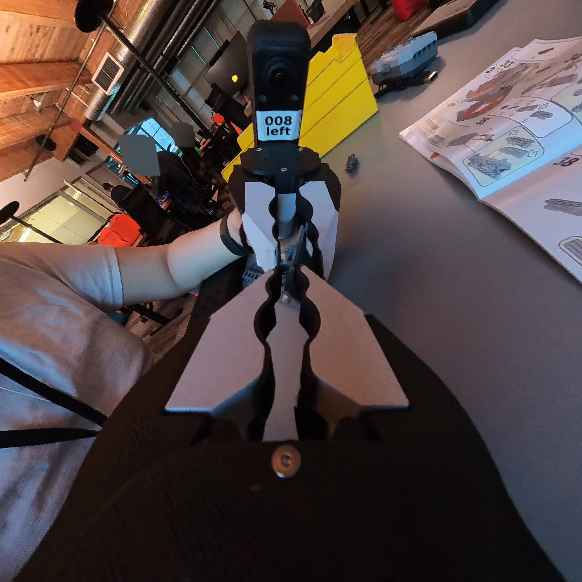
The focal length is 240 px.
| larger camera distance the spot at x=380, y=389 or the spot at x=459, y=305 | The spot at x=459, y=305 |
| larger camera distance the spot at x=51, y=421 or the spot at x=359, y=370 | The spot at x=51, y=421 |
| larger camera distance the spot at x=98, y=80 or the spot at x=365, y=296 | The spot at x=98, y=80 |
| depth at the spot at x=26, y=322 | 11.5 in |
